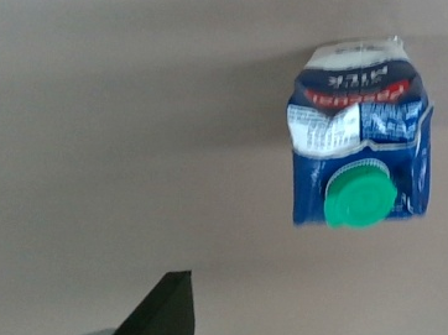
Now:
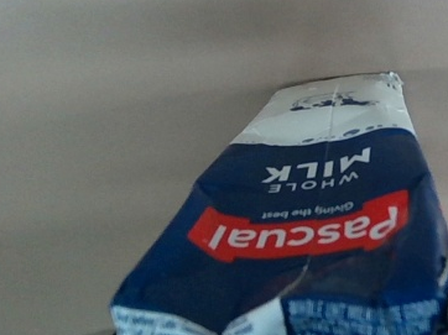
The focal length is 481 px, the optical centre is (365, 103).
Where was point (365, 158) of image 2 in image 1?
[384, 72]
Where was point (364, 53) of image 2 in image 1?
[378, 24]
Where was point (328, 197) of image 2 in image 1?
[366, 86]
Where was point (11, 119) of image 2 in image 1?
[130, 66]
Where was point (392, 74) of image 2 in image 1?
[397, 37]
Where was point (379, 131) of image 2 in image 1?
[391, 61]
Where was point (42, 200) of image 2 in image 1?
[147, 125]
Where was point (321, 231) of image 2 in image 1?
[365, 96]
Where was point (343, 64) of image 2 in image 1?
[363, 31]
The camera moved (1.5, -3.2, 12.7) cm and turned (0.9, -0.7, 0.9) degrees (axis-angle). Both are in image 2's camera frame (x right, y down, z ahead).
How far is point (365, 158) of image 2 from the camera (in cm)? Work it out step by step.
In image 1: (384, 72)
Lens distortion: small
Corrected for the turn = (384, 72) rotated by (-0.9, 0.7, -0.9) degrees = (389, 79)
Parallax in y = 79 - 158 = -79 px
Pixels from centre = 79 - 103 = -24 px
Depth = (focal length * move down - pixels from centre * move ahead) / parallax = (481 * (-3.2) - (-24) * 12.7) / (-79) = (-1539.2 - (-304.8)) / (-79) = -1234.4 / (-79) = 15.6 cm
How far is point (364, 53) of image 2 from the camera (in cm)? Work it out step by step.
In image 1: (378, 24)
Lens distortion: small
Corrected for the turn = (378, 24) rotated by (-0.9, 0.7, -0.9) degrees = (383, 31)
Parallax in y = 31 - 53 = -22 px
Pixels from centre = 31 - 103 = -72 px
Depth = (focal length * move down - pixels from centre * move ahead) / parallax = (481 * (-3.2) - (-72) * 12.7) / (-22) = (-1539.2 - (-914.4)) / (-22) = -624.8 / (-22) = 28.4 cm
